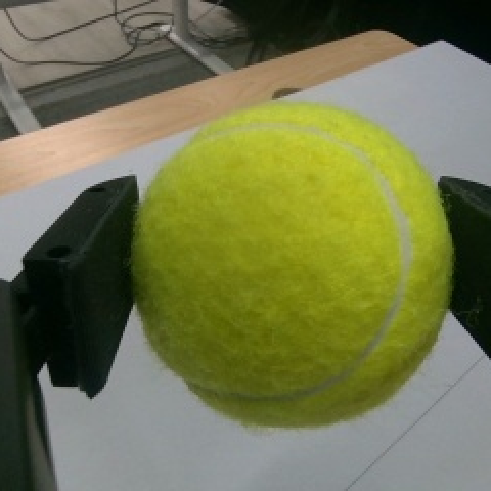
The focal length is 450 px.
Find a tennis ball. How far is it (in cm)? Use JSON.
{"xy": [291, 258], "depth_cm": 7.9}
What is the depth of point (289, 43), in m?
1.850
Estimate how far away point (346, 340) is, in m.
0.081
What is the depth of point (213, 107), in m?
0.481
